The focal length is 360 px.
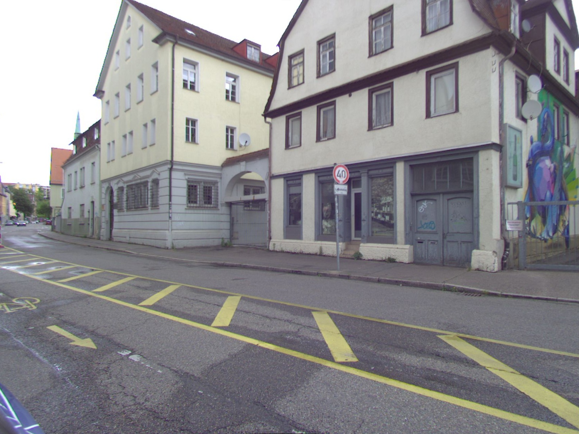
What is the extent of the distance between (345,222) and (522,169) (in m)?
6.25

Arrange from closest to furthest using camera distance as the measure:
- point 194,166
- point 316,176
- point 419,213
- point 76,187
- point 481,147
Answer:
point 481,147 → point 419,213 → point 316,176 → point 194,166 → point 76,187

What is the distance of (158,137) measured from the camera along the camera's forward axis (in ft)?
64.1

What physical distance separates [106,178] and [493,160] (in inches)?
987

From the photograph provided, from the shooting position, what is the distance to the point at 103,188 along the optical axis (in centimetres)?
2732

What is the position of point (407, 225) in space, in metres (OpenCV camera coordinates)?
(4.07, 0.29, 12.43)

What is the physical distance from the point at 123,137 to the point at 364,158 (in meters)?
17.5

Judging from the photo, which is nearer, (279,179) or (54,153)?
(279,179)

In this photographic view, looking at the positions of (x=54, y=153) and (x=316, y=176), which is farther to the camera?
(x=54, y=153)

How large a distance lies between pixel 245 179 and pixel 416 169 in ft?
38.0

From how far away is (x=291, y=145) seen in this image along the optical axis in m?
16.9

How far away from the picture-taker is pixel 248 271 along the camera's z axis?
1168 cm

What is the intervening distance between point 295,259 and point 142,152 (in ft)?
41.3

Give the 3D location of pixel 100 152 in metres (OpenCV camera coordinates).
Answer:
(-14.45, -4.83, 27.54)

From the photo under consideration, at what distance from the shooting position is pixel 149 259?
610 inches

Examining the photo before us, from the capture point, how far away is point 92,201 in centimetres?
2915

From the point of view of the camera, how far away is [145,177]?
21.0 meters

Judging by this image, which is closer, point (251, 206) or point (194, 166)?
point (194, 166)

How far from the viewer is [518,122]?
11.9 m

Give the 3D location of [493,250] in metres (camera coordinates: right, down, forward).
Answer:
(5.89, 0.94, 10.44)

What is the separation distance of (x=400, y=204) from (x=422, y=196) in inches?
30.8

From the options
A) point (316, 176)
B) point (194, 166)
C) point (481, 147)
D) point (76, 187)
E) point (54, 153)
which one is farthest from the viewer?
point (54, 153)

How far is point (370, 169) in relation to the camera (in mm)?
13608
